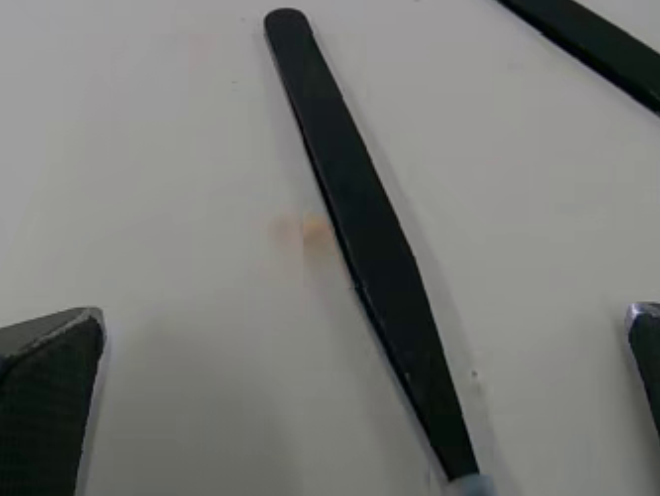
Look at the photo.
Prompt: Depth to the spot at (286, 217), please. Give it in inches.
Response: 4.6 inches

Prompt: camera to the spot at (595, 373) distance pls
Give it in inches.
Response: 4.0 inches

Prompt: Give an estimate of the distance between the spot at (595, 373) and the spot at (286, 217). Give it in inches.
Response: 1.9 inches

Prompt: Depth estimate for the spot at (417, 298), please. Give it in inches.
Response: 4.1 inches

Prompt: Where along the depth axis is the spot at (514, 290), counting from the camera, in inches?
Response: 4.3 inches

